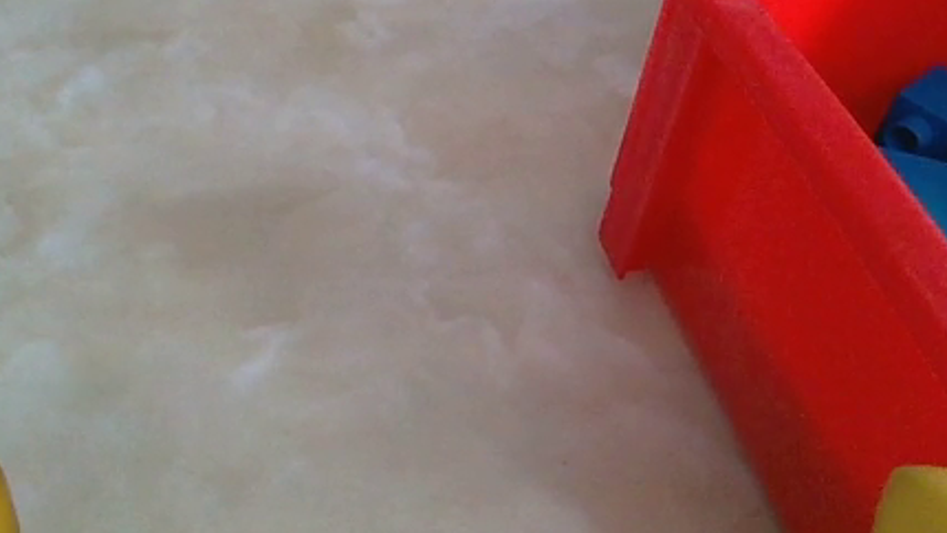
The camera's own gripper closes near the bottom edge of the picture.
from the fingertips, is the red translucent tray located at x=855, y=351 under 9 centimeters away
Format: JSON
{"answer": true}
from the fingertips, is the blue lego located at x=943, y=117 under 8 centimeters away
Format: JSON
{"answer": false}
